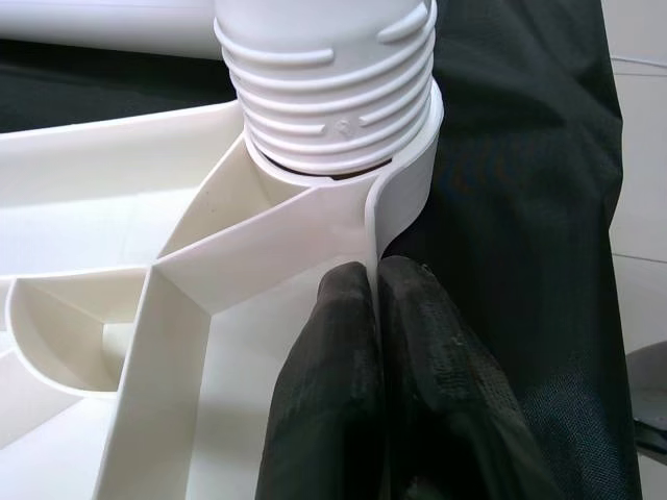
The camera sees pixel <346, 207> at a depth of 0.11 m.
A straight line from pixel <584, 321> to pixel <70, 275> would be 0.16 m long.
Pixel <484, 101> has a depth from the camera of 0.17 m.
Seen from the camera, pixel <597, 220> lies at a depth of 0.14 m.
